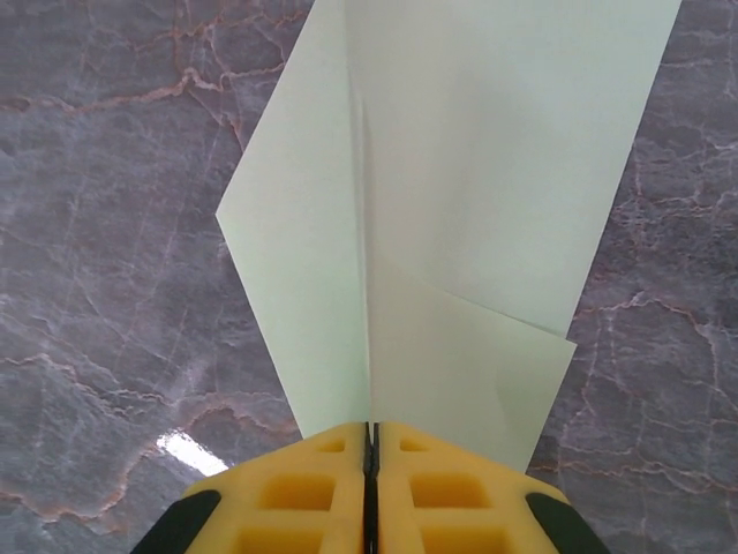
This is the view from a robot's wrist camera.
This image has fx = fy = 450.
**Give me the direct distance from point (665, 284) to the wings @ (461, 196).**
about 52 mm

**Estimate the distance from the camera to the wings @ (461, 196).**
about 114 mm

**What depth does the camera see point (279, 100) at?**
about 127 mm

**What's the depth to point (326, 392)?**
about 113 mm

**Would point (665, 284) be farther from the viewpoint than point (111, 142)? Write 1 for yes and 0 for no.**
0

